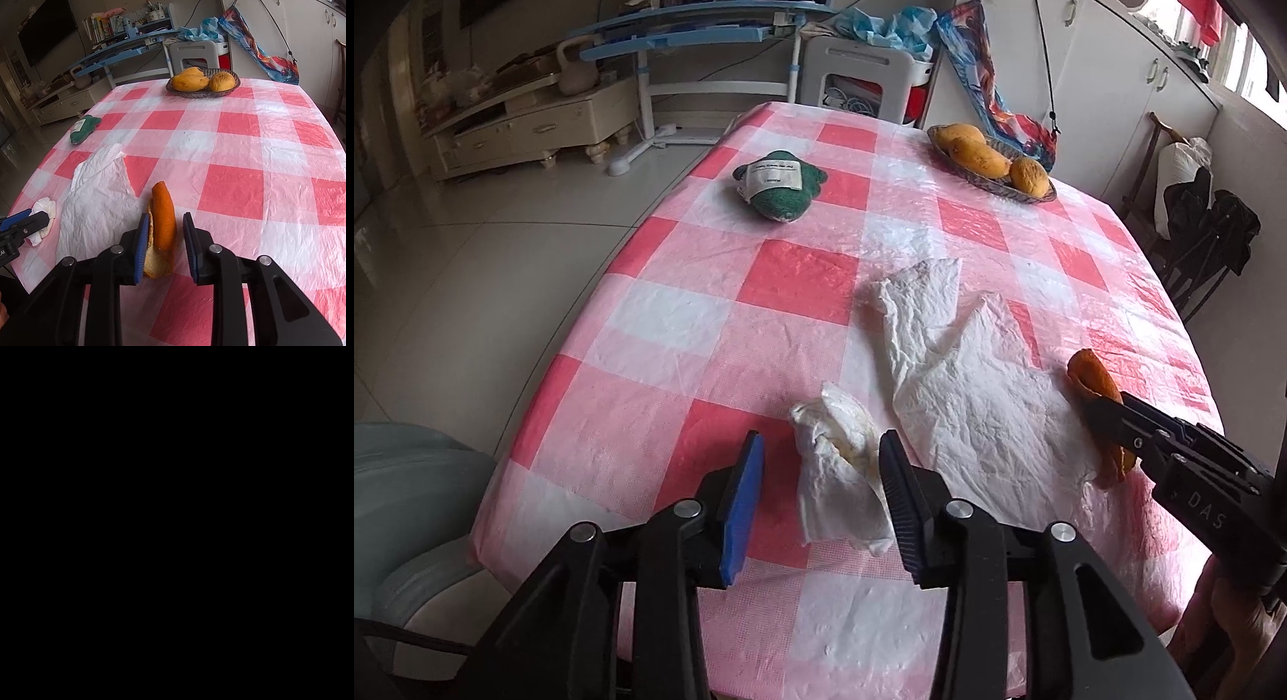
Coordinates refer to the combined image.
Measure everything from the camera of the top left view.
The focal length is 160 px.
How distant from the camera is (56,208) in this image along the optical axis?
6.36 inches

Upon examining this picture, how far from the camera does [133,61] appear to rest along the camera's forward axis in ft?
4.022

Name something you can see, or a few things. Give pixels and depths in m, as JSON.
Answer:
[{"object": "curled orange fruit peel", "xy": [162, 226], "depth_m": 0.111}]

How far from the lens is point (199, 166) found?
16.4cm

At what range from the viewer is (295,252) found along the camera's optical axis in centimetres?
8.6

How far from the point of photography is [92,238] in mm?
126

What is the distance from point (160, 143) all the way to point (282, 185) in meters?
0.146

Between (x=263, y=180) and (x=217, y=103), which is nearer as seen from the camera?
(x=263, y=180)

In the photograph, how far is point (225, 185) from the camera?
14.2 centimetres

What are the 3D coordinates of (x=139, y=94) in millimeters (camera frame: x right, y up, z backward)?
(-73, 178, -333)

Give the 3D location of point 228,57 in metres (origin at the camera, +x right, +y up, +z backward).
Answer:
(0.372, 0.769, -0.848)

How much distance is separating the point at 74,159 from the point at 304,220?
0.296 meters

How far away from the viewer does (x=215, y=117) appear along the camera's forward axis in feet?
0.710

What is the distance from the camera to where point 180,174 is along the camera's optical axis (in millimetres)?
161

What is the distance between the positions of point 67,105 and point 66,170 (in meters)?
1.685

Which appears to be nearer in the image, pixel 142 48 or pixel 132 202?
pixel 132 202

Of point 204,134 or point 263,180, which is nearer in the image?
point 263,180

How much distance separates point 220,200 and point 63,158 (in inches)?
9.86
